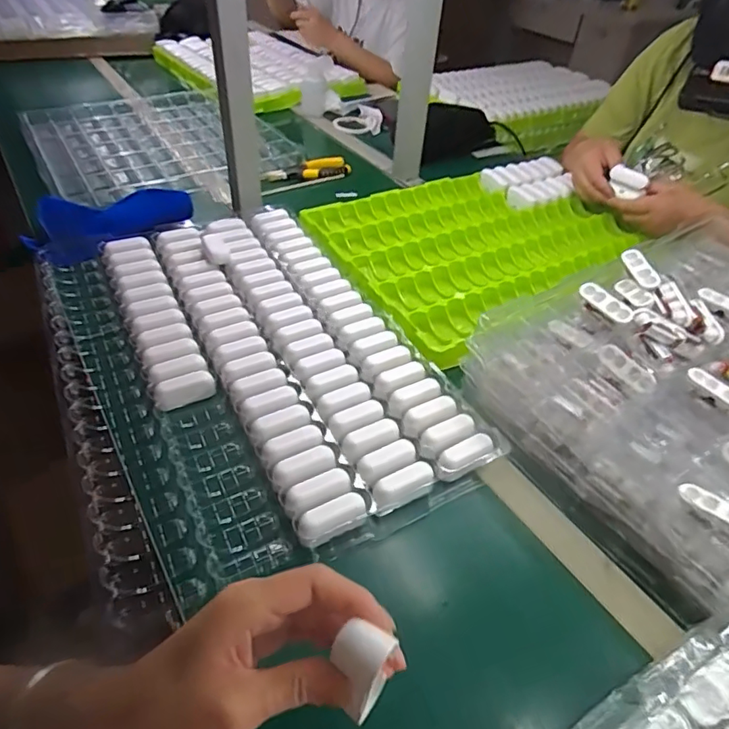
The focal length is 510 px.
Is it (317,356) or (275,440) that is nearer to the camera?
(275,440)

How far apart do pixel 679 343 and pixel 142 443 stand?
0.57 m

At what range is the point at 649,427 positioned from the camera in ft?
1.63

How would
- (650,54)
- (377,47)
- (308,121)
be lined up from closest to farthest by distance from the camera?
(650,54), (308,121), (377,47)

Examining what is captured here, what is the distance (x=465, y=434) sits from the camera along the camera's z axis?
52.1 centimetres

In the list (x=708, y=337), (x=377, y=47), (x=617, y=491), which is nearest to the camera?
(x=617, y=491)

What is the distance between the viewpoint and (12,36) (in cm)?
140.8

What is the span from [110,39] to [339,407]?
1.59 metres

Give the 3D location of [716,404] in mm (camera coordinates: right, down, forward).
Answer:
(347, 40, 499)

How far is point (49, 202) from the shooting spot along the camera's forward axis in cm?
80.8

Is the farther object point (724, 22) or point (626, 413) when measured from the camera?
point (724, 22)

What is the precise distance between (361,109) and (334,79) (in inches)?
6.45

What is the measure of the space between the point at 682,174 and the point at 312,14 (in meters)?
1.11

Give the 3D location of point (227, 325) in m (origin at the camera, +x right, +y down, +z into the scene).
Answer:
(-0.171, -0.049, 0.630)

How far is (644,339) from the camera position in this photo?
0.54 m

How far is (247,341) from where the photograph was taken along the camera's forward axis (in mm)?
608

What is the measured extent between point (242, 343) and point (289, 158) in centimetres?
55.1

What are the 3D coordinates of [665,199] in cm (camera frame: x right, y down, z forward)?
(46.4, -25.5, 78.0)

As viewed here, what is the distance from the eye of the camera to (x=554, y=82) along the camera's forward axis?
4.653 feet

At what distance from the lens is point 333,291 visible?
0.69m

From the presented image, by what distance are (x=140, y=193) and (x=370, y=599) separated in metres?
0.82

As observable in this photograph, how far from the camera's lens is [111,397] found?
0.56m

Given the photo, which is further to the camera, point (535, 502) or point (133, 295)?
point (133, 295)
